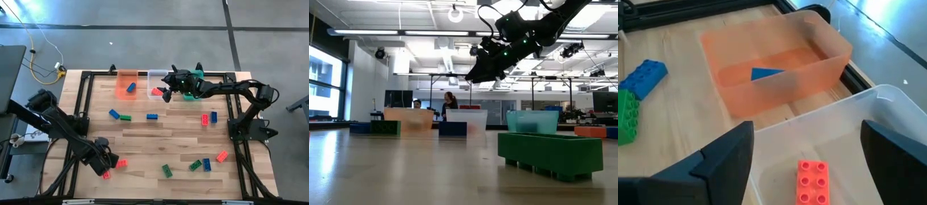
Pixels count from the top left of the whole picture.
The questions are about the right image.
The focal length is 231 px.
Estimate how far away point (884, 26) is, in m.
2.130
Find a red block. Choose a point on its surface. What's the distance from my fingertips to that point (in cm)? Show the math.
Where the fingertips would meet: at (811, 129), depth ≈ 10.9 cm
Red block: at (810, 183), depth ≈ 22.7 cm
Forward = object depth - fingertip depth = 22.7 - 10.9 = 11.8 cm
Right of the fingertips ≈ 1.1 cm
Down from the fingertips ≈ 7.4 cm
Straight-line distance = √(forward² + right² + down²) = √(11.8² + 1.1² + 7.4²) = 14.0 cm
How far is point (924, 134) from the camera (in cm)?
23.9
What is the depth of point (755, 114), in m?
0.308
